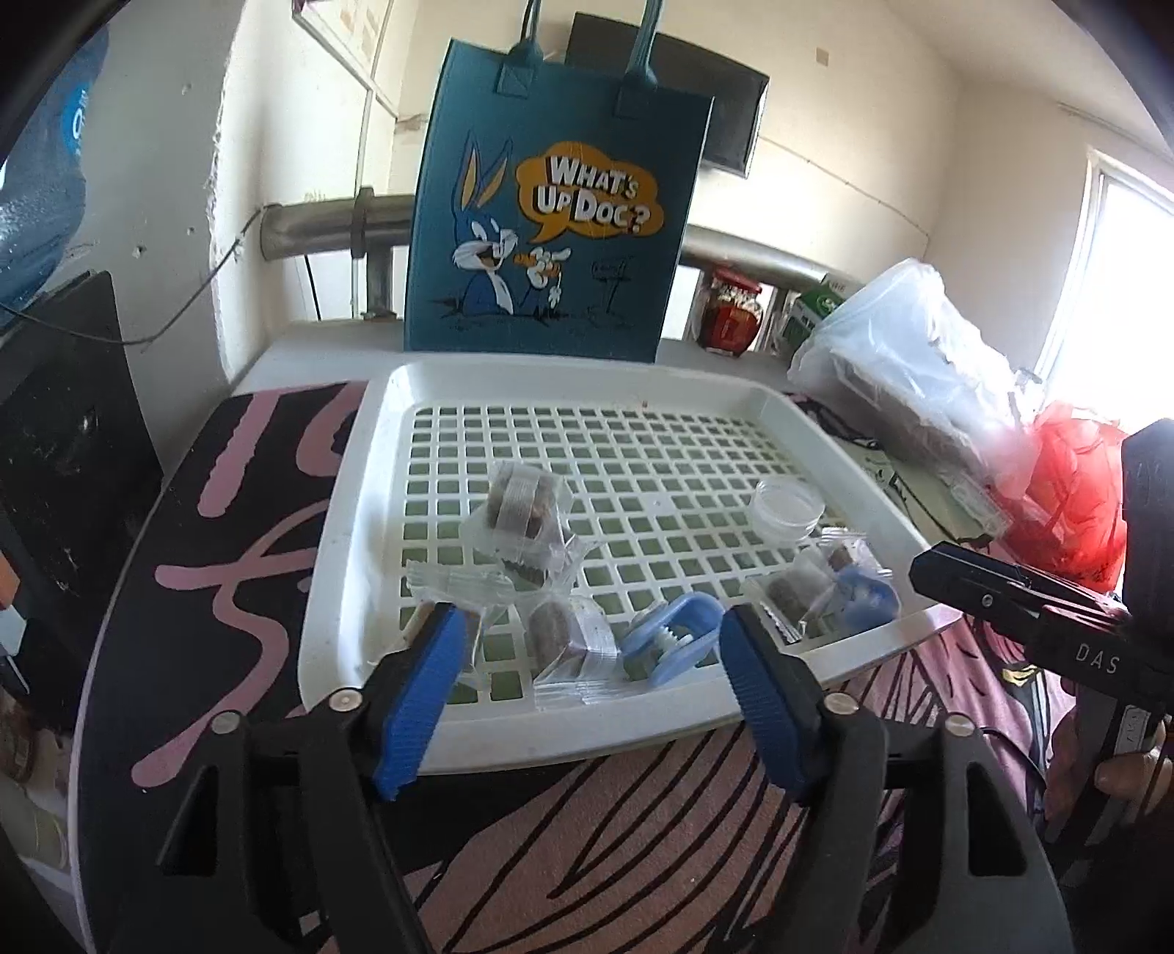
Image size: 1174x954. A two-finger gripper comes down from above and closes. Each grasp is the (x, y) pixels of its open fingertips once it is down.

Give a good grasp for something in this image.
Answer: [[725, 517], [825, 524]]

